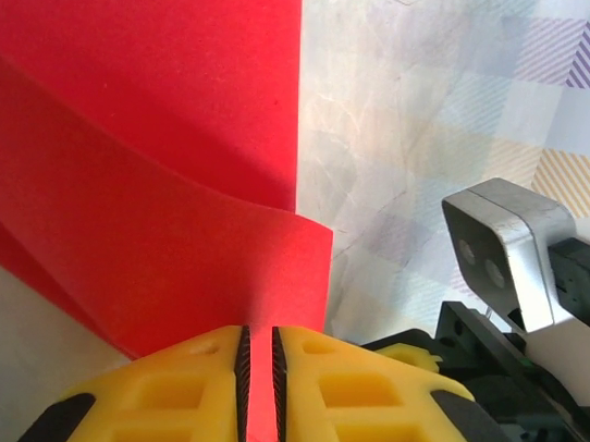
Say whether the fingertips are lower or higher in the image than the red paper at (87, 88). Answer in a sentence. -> The fingertips are lower in the image.
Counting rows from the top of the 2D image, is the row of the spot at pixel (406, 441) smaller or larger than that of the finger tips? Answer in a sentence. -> The row number is larger for the spot at pixel (406, 441).
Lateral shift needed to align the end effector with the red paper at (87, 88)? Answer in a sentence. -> Laterally, the red paper at (87, 88) lies away from the gripper tips by 25 millimetres left.
